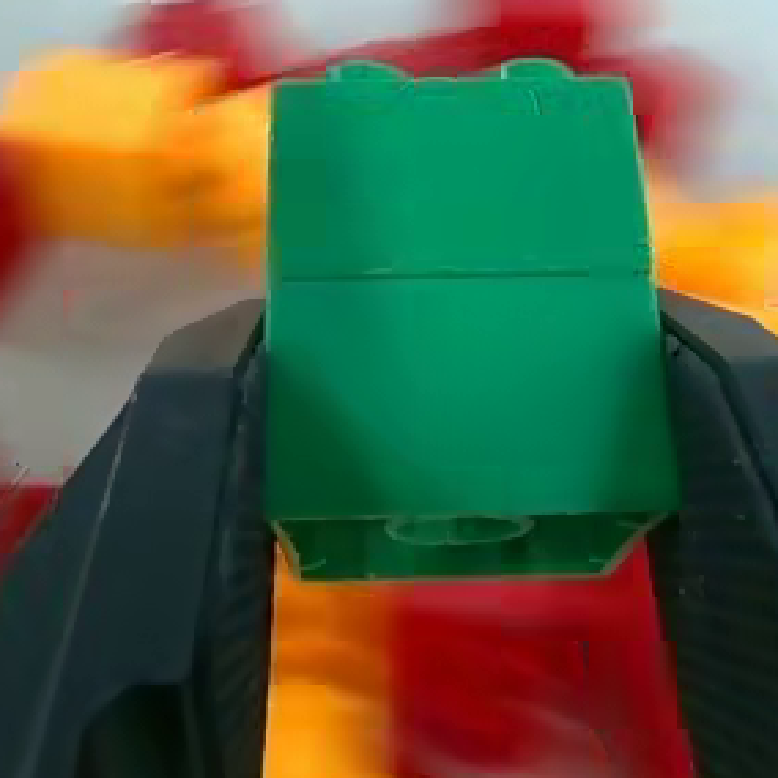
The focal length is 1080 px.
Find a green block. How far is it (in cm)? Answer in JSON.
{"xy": [464, 332], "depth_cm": 8.8}
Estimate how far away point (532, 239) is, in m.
0.092
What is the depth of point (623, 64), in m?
0.268
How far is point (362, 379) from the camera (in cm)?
8.6
